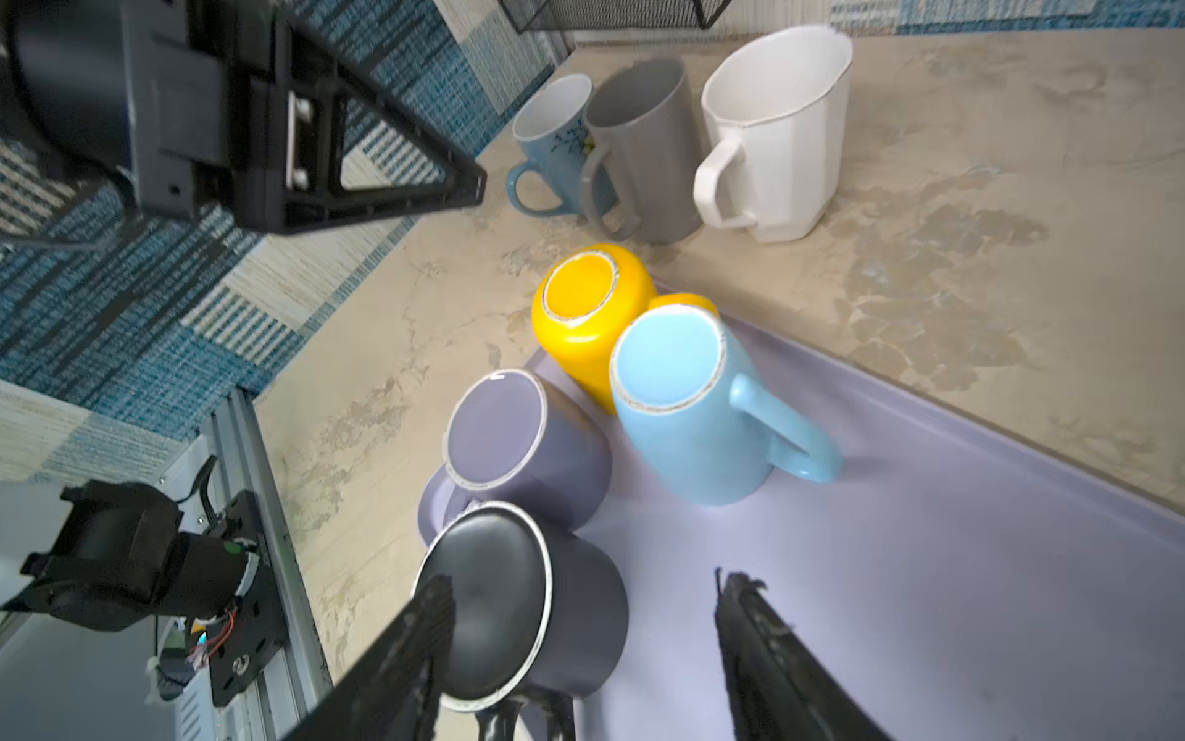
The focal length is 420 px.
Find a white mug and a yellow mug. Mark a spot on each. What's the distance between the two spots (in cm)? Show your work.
White mug: at (775, 94), depth ≈ 29.2 cm
Yellow mug: at (594, 291), depth ≈ 24.7 cm
Difference across the image ≈ 18.8 cm
Depth difference = 29.2 - 24.7 = 4.5 cm
Total distance = sqrt(difference across the image^2 + depth difference^2) = sqrt(18.8^2 + 4.5^2) = 19.3 cm
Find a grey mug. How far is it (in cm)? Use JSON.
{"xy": [528, 454], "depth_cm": 22.7}
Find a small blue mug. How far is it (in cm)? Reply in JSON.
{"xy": [549, 152], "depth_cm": 37.3}
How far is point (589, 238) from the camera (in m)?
0.437
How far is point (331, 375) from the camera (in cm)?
52.0
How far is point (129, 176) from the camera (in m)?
0.141
